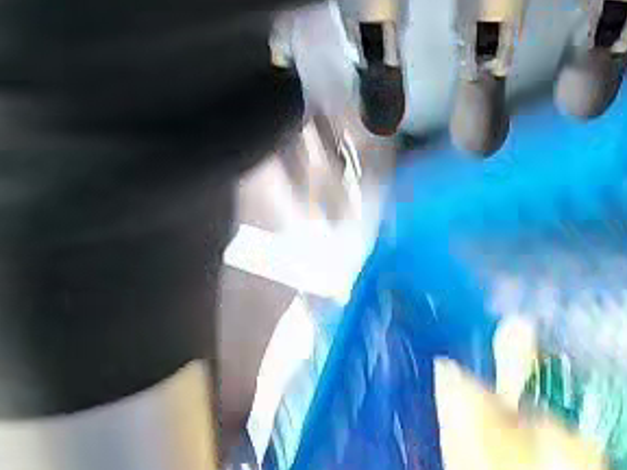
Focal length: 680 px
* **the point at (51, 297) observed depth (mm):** 69
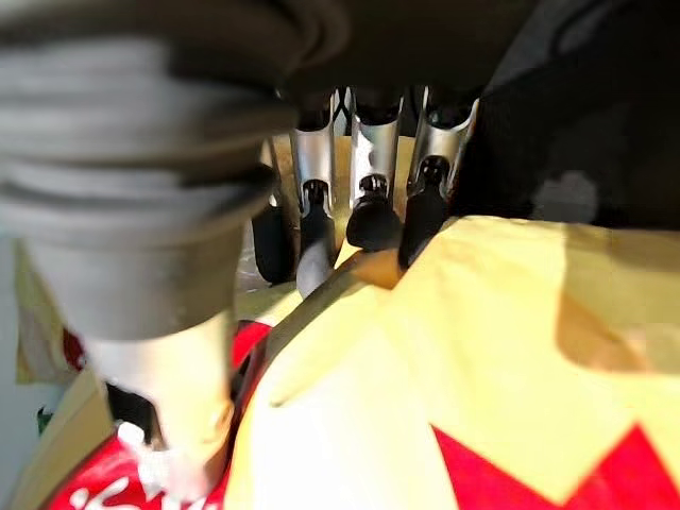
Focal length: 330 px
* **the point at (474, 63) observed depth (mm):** 73
